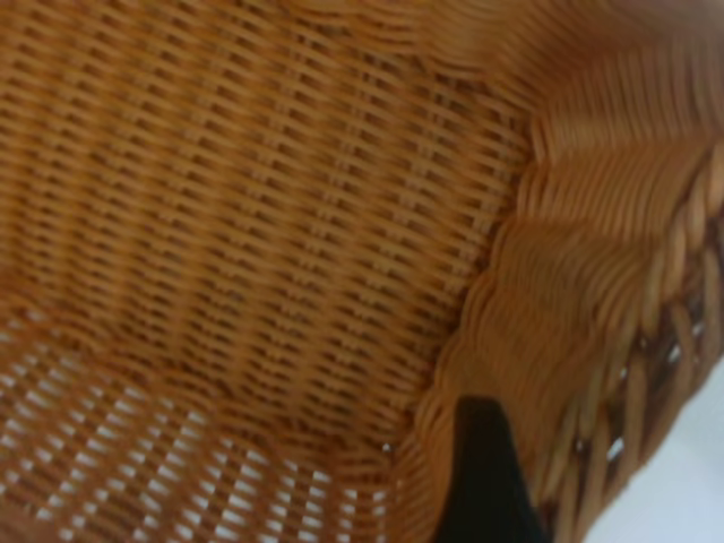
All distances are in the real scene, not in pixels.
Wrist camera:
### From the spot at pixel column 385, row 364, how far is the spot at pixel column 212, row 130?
approx 9.4 centimetres

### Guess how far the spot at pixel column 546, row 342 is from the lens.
Close to 15.6 centimetres.

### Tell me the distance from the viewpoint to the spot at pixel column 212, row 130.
I'd estimate 22.3 centimetres.

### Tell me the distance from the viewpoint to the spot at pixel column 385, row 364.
Depth: 22.3 centimetres.

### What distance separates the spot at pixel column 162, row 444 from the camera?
Approximately 21.8 centimetres.

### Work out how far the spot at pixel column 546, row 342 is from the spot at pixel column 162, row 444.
Just about 12.7 centimetres.

